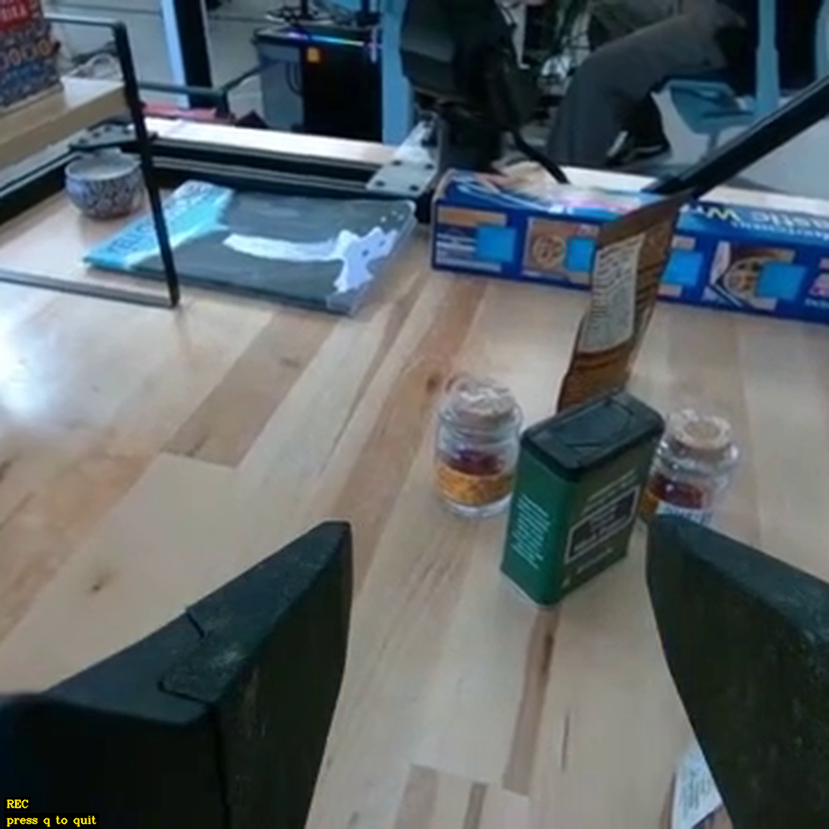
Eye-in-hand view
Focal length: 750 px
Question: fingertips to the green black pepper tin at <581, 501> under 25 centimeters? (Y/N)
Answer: Y.

